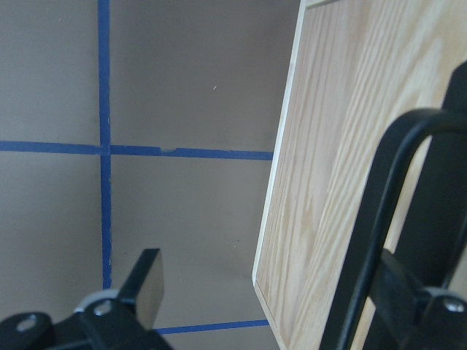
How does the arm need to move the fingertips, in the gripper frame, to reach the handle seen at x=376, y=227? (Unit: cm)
right by 3.9, up by 2.6, back by 2.9
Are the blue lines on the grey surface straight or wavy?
Straight
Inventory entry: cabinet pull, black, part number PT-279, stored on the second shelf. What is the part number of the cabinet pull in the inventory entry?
The part number of the cabinet pull is PT-279.
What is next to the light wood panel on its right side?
A curved black handle
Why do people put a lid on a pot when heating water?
A lid keeps the heat in so the water boils sooner.
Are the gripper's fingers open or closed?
Open
